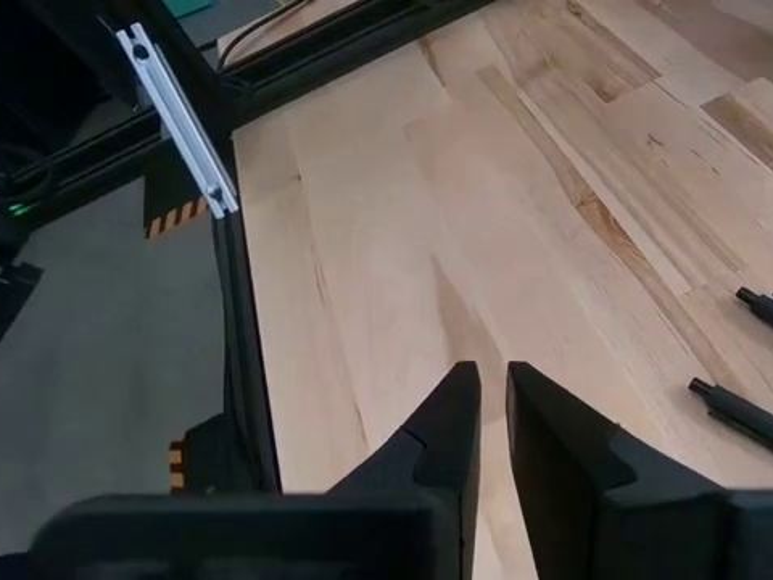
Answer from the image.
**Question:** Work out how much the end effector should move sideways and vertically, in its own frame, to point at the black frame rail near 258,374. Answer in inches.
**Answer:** 5.0 inches left and 4.0 inches down.

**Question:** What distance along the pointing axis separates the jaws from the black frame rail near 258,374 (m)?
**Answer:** About 0.179 meters.

